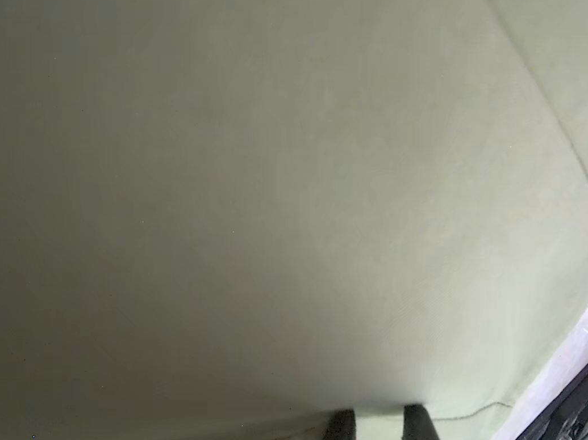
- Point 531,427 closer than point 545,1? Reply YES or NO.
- NO.
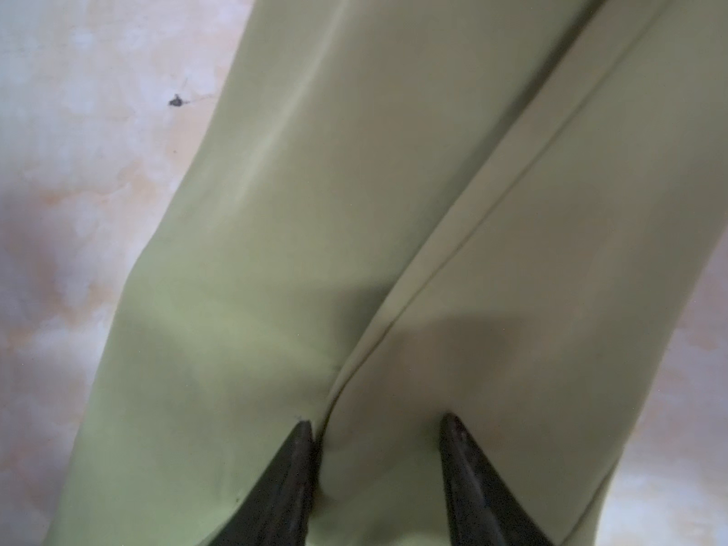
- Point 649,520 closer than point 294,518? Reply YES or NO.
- NO.
